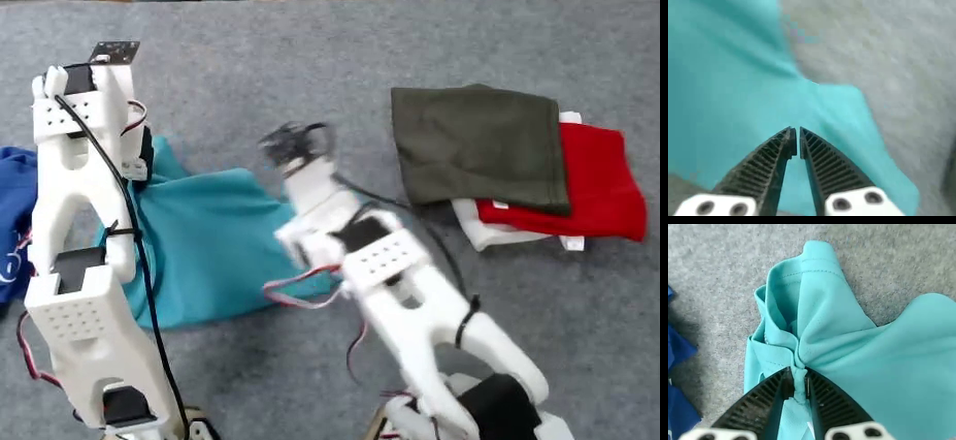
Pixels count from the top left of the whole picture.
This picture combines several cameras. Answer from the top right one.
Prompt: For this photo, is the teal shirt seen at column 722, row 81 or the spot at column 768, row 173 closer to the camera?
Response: the spot at column 768, row 173

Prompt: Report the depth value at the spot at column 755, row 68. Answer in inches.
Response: about 6.8 in

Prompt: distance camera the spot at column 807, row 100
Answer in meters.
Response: about 0.172 m

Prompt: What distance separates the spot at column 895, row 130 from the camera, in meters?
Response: about 0.175 m

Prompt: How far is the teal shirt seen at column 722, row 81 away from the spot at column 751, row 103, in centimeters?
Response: about 3.1 cm

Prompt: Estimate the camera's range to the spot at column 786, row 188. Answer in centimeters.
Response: about 16.8 cm

